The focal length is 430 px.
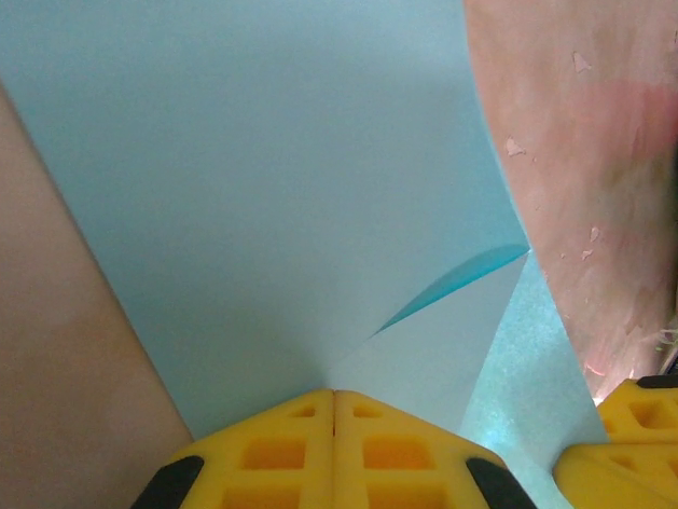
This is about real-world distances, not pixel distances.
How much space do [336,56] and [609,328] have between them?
8.20 inches

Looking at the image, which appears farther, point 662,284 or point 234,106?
point 662,284

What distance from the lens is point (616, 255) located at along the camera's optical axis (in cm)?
20.8

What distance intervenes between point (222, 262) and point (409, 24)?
0.067 m

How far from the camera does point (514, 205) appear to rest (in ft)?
0.447

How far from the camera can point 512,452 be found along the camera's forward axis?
156mm

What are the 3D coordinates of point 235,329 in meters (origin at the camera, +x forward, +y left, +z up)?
(0.078, 0.019, -0.014)

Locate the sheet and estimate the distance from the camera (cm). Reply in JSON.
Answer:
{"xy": [262, 157], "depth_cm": 7.6}

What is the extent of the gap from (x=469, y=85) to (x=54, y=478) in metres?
0.121

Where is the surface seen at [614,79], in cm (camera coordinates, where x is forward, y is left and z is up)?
(17.4, -11.3, 7.2)

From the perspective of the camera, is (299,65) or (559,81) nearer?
(299,65)

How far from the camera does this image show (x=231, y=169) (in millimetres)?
73

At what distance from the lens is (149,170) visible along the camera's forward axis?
0.210 feet

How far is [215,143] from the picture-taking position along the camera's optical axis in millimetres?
70

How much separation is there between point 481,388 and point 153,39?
130 millimetres

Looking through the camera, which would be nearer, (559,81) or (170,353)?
(170,353)

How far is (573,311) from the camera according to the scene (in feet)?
0.599

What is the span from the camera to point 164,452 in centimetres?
7.2
